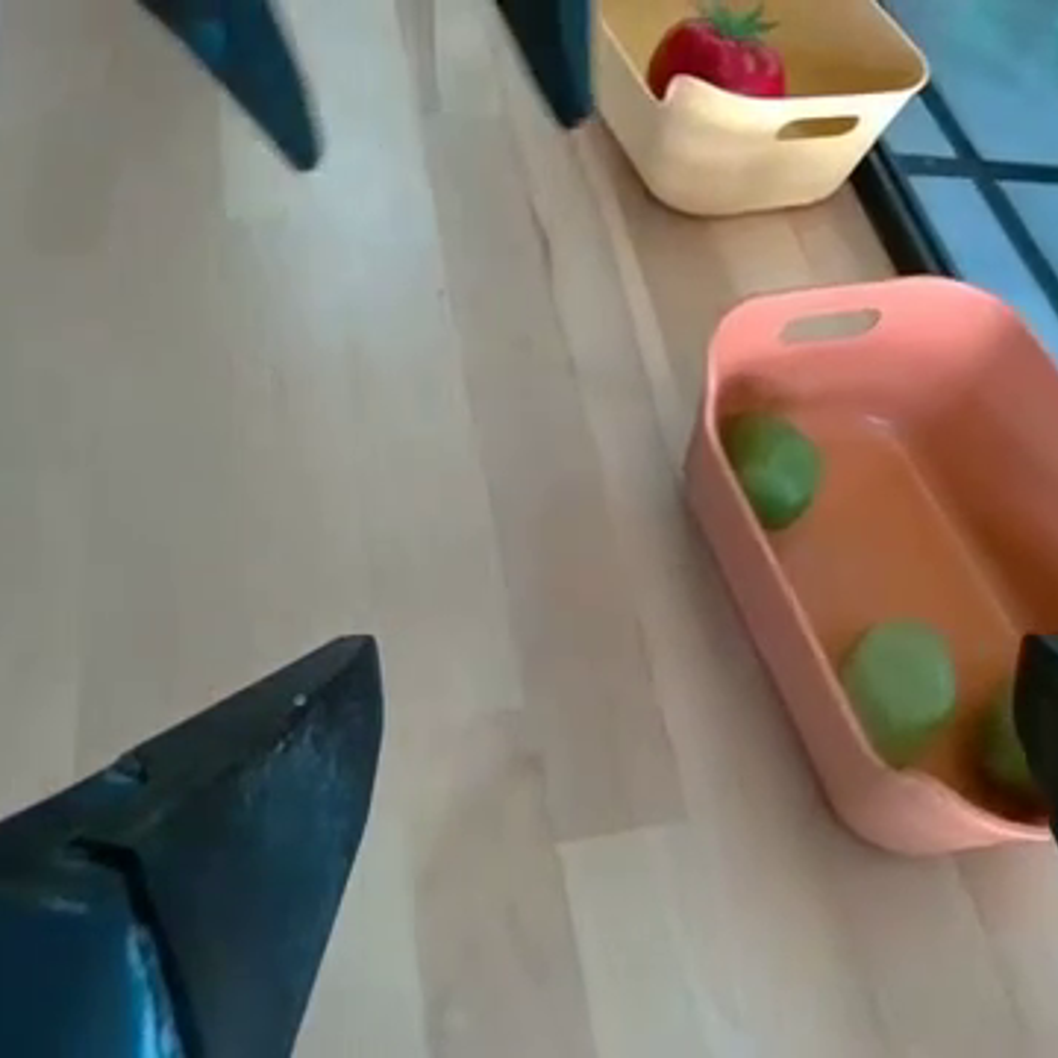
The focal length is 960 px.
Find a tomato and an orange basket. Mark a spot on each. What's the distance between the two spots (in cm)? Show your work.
Tomato: pixel (715, 48), depth ≈ 46.1 cm
Orange basket: pixel (985, 527), depth ≈ 40.0 cm
Gap across the image ≈ 25.6 cm
Depth gap = 46.1 - 40.0 = 6.1 cm
Total distance = √(gap across the image² + depth gap²) = √(25.6² + 6.1²) = 26.3 cm
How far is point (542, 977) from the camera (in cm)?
28.0
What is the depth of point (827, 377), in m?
0.400
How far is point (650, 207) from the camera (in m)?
0.485
